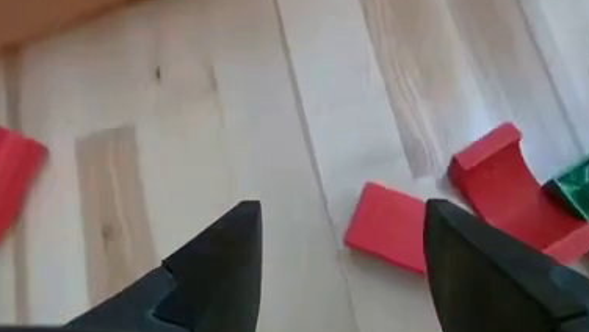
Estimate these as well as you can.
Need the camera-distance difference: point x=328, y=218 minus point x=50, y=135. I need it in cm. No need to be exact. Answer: -4cm
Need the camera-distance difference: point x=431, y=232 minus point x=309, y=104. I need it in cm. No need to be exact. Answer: -17cm
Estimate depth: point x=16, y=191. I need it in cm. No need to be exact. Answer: 28cm
